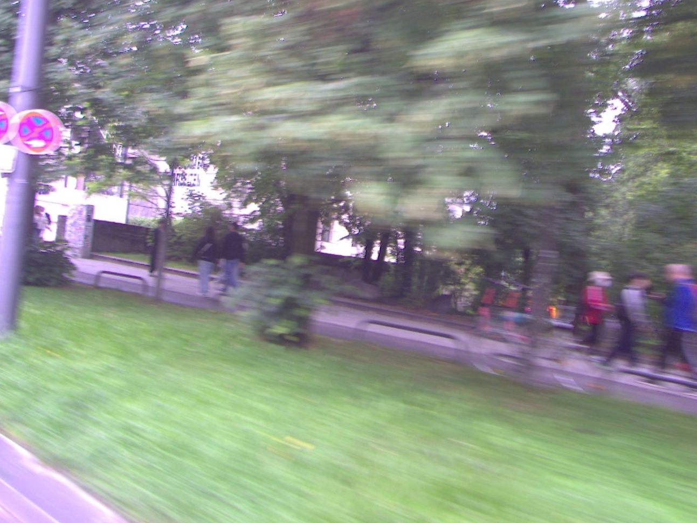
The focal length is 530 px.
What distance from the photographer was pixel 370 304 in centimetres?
1422

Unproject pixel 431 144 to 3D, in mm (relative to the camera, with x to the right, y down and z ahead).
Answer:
(540, -728, 3411)

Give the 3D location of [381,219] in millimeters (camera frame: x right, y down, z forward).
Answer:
(196, -235, 3108)

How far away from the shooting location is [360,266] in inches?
1505

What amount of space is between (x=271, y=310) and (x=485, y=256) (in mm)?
7065

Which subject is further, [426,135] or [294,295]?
[294,295]

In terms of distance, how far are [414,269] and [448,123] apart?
39.5 ft

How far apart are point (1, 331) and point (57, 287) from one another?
633cm

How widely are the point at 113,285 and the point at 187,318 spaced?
19.6ft

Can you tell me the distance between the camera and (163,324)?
7.99m

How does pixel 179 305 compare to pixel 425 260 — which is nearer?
pixel 179 305

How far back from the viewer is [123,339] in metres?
6.49

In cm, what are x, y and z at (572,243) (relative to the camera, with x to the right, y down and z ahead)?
(484, -37, 1100)

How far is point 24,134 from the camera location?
570 cm

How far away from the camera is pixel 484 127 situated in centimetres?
299

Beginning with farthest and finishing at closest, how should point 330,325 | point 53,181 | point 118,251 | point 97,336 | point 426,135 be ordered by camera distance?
point 118,251, point 330,325, point 53,181, point 97,336, point 426,135

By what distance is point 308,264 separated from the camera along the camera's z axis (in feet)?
22.9

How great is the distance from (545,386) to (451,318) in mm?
7009

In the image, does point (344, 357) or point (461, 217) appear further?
point (344, 357)

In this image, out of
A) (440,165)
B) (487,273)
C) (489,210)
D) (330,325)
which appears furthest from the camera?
(487,273)

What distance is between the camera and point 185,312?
31.5ft

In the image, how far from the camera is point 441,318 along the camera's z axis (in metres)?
12.8

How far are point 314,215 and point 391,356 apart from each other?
2094 mm
